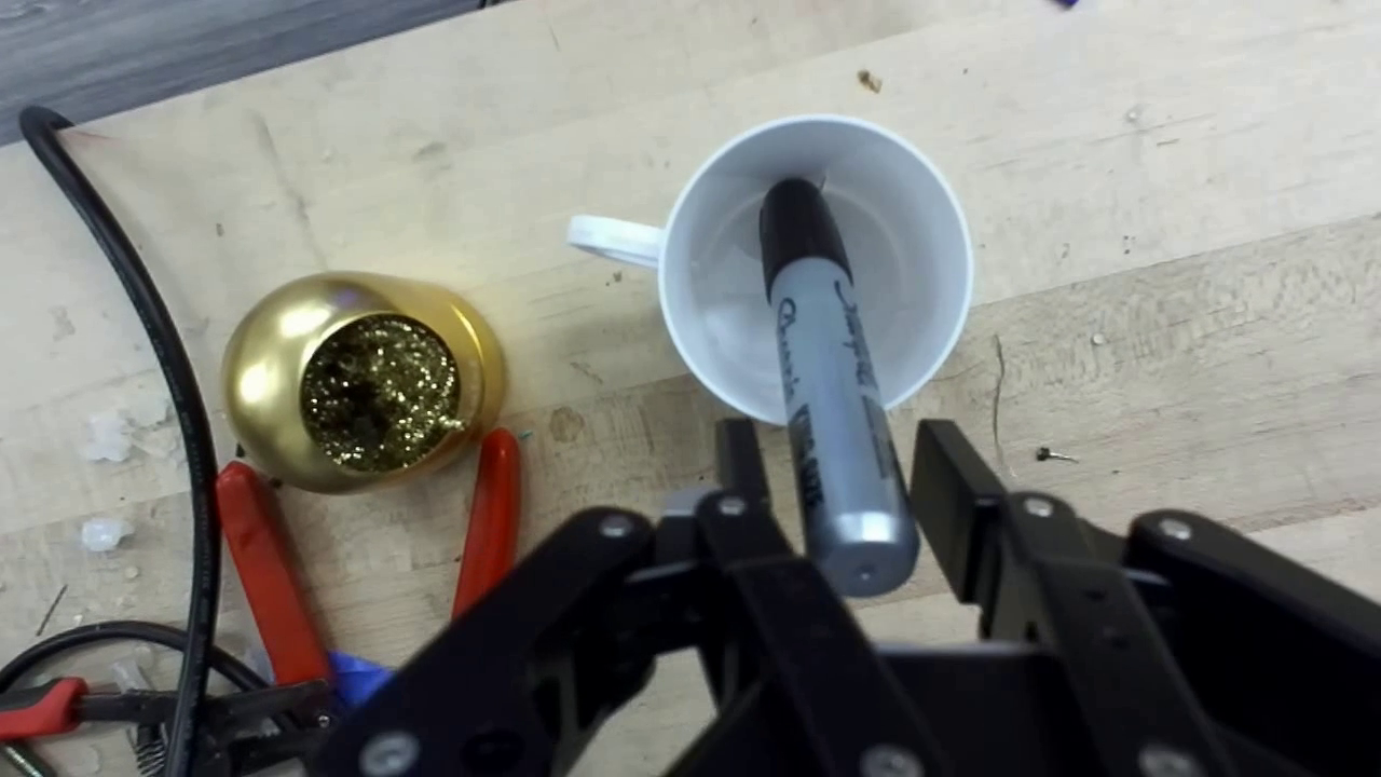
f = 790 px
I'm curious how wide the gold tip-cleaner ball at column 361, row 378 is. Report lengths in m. 0.082m.
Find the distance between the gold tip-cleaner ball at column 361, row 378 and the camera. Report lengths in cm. 22.2cm.
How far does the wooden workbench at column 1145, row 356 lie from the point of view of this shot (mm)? 258mm.
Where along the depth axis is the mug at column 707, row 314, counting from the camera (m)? 0.204m.
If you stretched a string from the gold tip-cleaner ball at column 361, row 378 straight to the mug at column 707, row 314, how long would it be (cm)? 10.0cm.
